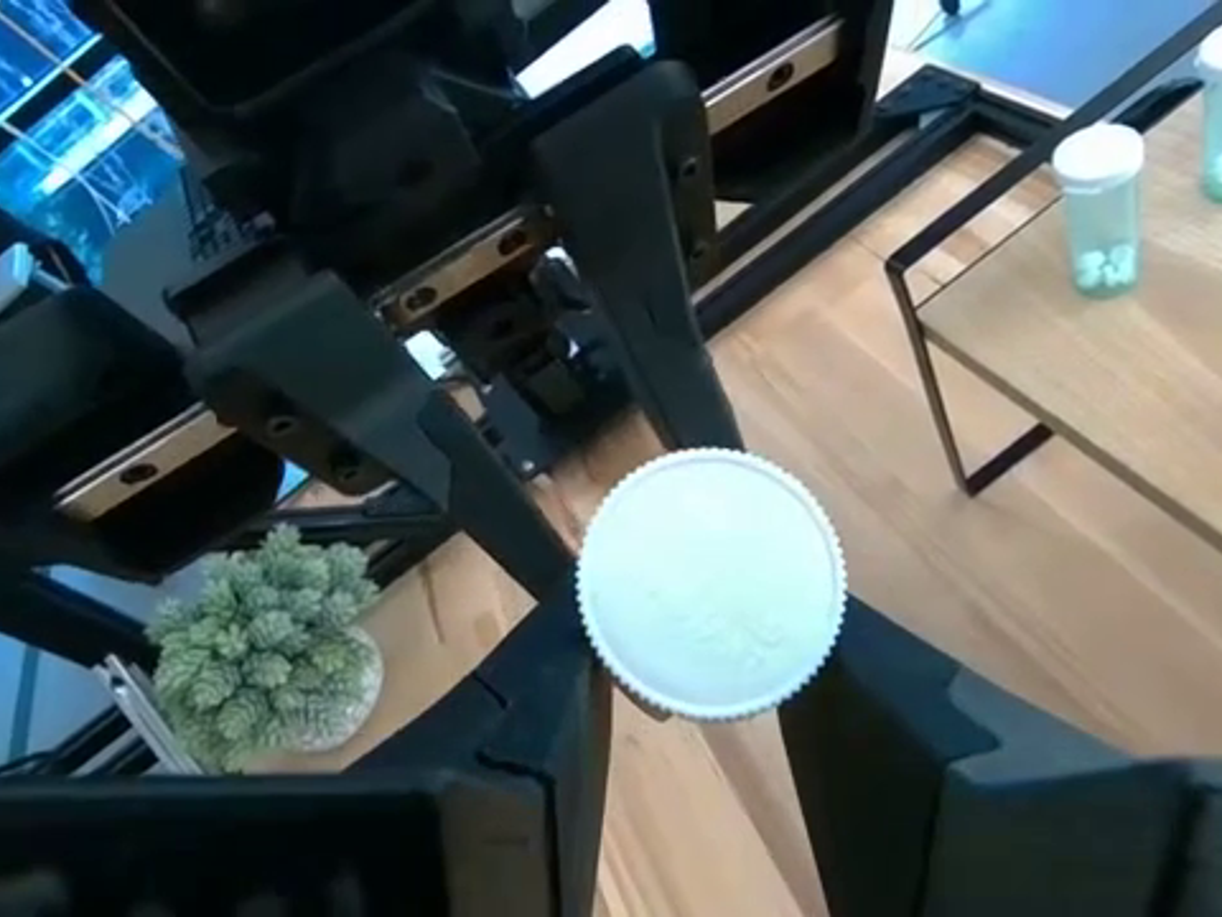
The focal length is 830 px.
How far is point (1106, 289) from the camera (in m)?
0.313
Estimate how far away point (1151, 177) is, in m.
0.336
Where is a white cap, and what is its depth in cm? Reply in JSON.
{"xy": [714, 569], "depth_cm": 7.9}
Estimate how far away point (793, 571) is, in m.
0.079
